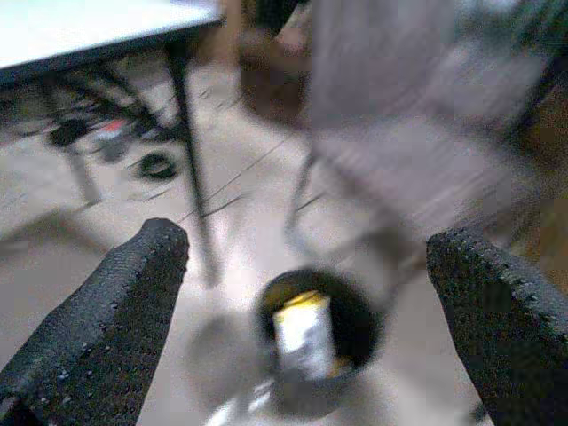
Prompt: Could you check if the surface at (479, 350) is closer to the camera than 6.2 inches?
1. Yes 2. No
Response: 1.

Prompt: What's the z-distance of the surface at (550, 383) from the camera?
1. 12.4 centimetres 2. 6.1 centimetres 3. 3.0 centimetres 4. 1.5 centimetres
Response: 2.

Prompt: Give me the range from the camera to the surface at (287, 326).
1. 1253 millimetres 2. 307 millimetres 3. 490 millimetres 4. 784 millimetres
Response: 4.

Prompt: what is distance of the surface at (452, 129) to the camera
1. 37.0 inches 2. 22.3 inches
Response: 1.

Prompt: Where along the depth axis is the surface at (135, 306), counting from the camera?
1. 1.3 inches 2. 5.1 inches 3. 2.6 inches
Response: 3.

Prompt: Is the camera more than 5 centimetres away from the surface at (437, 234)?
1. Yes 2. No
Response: 1.

